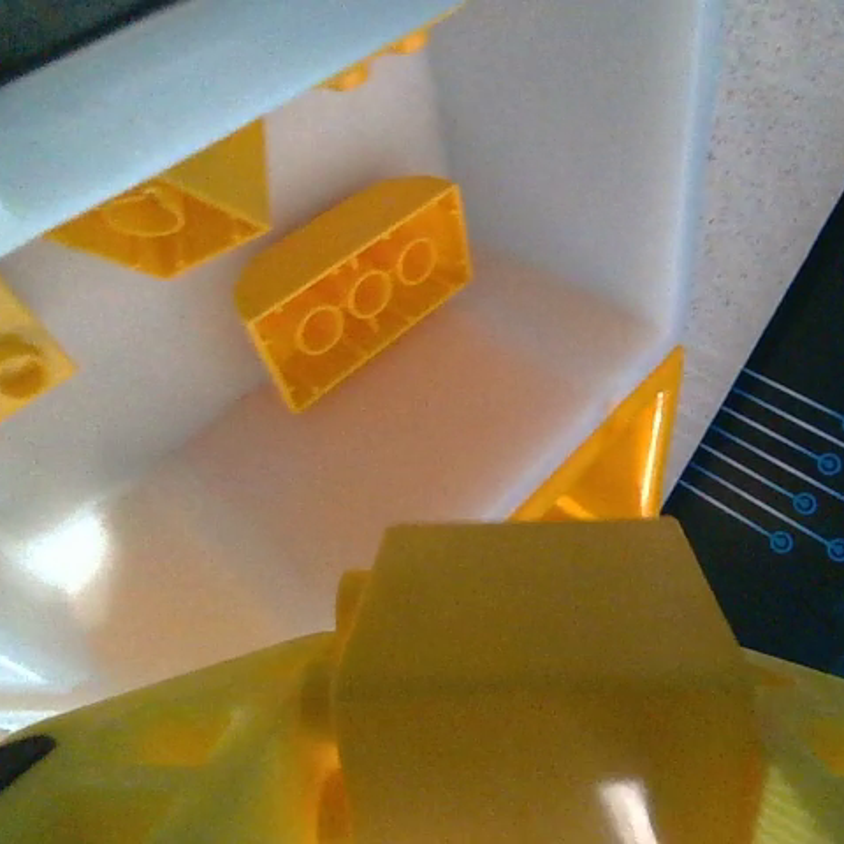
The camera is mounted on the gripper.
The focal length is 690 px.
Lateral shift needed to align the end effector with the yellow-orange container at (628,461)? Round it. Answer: Right by 0.04 m
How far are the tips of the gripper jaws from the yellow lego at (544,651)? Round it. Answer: Approx. 0.02 m
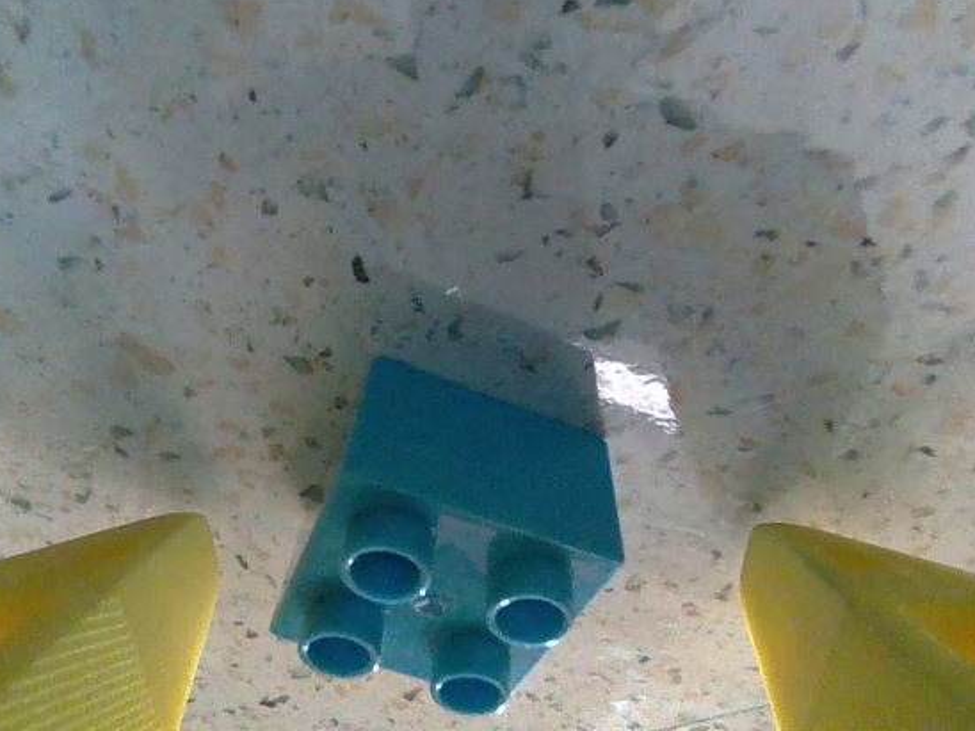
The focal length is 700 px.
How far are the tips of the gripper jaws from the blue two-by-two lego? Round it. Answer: Approx. 0.02 m
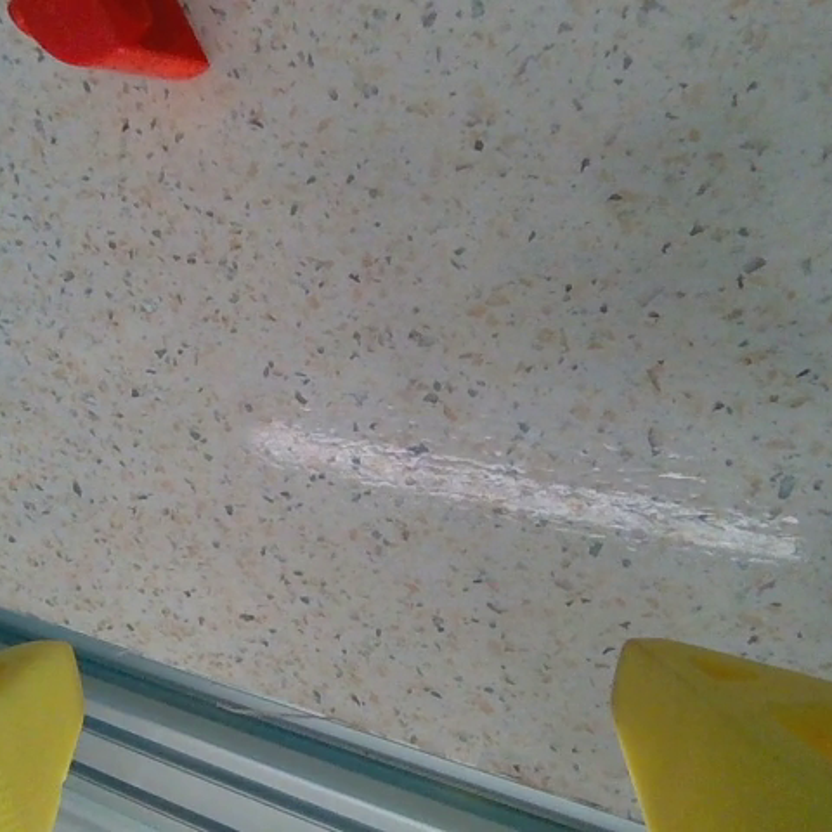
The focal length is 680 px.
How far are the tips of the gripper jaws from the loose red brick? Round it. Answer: Approx. 0.13 m
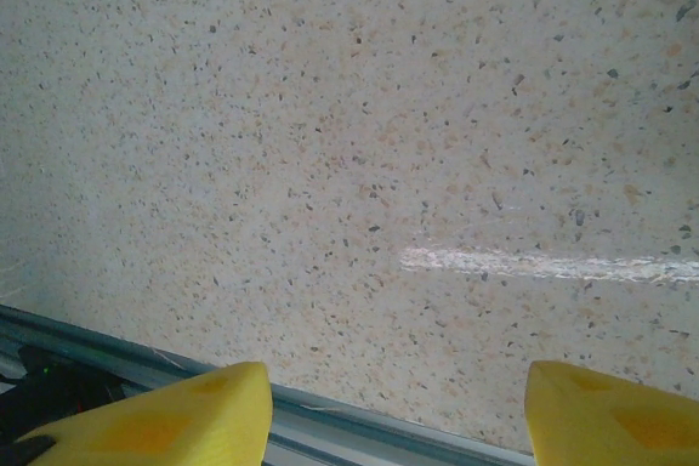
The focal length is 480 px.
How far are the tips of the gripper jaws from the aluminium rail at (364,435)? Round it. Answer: Approx. 0.18 m
